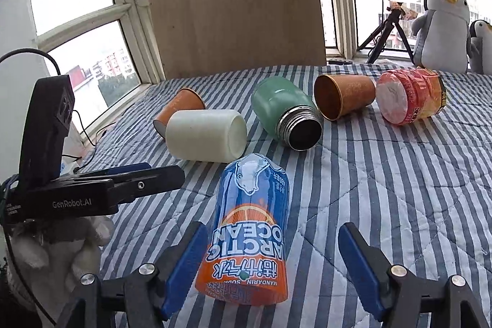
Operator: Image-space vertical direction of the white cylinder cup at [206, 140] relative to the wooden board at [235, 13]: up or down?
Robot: Down.
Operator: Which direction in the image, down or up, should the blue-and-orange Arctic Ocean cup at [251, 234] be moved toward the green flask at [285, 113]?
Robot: Up.
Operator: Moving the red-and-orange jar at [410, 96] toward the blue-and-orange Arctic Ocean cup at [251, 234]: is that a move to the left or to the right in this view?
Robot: Left.
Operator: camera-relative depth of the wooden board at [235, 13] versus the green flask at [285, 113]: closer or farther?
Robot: Farther.
